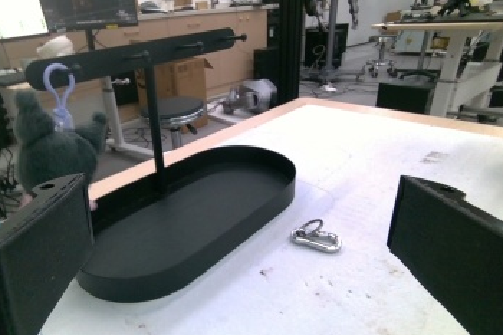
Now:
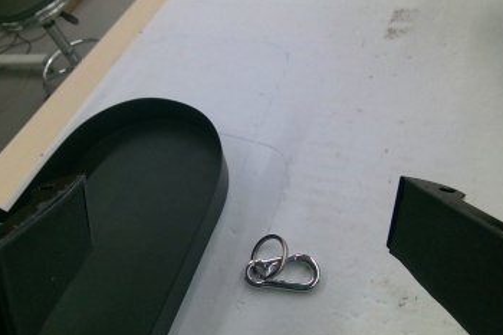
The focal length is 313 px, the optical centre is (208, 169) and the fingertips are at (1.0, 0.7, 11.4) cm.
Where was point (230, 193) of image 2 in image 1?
[293, 203]
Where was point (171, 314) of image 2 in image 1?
[236, 240]
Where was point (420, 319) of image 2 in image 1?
[402, 281]
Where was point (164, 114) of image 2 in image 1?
[255, 159]
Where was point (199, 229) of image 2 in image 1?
[265, 206]
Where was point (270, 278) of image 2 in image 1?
[308, 240]
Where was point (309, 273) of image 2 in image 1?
[334, 245]
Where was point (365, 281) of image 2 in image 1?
[370, 257]
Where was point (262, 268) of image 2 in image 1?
[304, 234]
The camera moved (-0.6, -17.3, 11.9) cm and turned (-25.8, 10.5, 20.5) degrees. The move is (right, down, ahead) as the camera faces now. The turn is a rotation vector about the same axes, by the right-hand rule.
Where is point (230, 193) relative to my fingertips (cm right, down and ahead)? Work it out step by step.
Match in image 1: (293, 203)
Lens distortion: small
Without the rotation = (293, 203) rotated by (25.8, -10.5, -20.5) degrees = (218, 38)
Shift in y = 38 - 193 = -155 px
Pixels from centre = 38 - 169 = -131 px
Depth = (focal length × move down - pixels from centre × move ahead) / shift = (313 × (-17.3) - (-131) × 11.9) / (-155) = (-5414.9 - (-1558.9)) / (-155) = -3856 / (-155) = 24.9 cm
Right of the camera = (x - centre x) × depth / focal length = (230 - 208) × 24.9 / 313 = 1.8 cm
Down from the camera = (y - centre y) × depth / focal length = (193 - 169) × 24.9 / 313 = 1.9 cm
Offset = (right, down, depth) - fingertips = (1.8, 1.9, 24.9) - (1.0, 0.7, 11.4) = (0.8, 1.2, 13.5) cm
If I closed now, would that point be between the fingertips? no
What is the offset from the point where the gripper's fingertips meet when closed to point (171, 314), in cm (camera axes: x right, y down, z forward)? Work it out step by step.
Match in image 1: (236, 240)
Lens distortion: small
Without the rotation = (236, 240) rotated by (25.8, -10.5, -20.5) degrees = (176, 95)
Shift in y = 95 - 314 = -219 px
Pixels from centre = 95 - 169 = -74 px
Depth = (focal length × move down - pixels from centre × move ahead) / shift = (313 × (-17.3) - (-74) × 11.9) / (-219) = (-5414.9 - (-880.6)) / (-219) = -4534.3 / (-219) = 20.7 cm
Right of the camera = (x - centre x) × depth / focal length = (171 - 208) × 20.7 / 313 = -2.4 cm
Down from the camera = (y - centre y) × depth / focal length = (314 - 169) × 20.7 / 313 = 9.6 cm
Offset = (right, down, depth) - fingertips = (-2.4, 9.6, 20.7) - (1.0, 0.7, 11.4) = (-3.4, 8.9, 9.3) cm
If I closed now, would that point be between the fingertips? no
